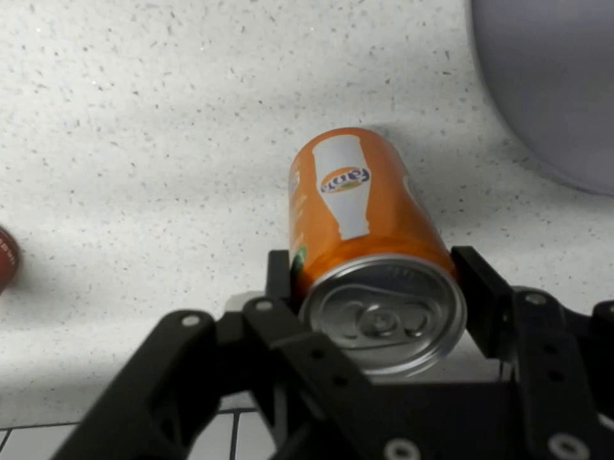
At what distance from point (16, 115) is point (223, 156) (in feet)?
0.357

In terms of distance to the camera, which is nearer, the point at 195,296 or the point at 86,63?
the point at 86,63

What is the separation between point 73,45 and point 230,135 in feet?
0.283

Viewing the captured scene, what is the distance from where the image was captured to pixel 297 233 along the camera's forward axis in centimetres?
17.0

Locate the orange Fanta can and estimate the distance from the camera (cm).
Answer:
[364, 211], 15.7 cm

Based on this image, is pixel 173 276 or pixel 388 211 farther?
pixel 173 276

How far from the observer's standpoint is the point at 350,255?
0.140m

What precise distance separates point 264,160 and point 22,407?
0.313 metres

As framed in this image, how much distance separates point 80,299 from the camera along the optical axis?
315 millimetres

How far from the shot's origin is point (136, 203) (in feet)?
0.890

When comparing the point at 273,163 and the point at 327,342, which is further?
the point at 273,163

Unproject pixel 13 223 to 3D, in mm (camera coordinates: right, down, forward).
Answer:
(-179, -4, 277)

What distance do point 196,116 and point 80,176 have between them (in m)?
0.079

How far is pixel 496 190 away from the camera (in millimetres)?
274

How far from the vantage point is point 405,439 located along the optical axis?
0.071 meters

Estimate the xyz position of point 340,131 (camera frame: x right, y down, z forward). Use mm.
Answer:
(15, -45, 213)

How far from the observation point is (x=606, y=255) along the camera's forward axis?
304 mm

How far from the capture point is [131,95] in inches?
9.19
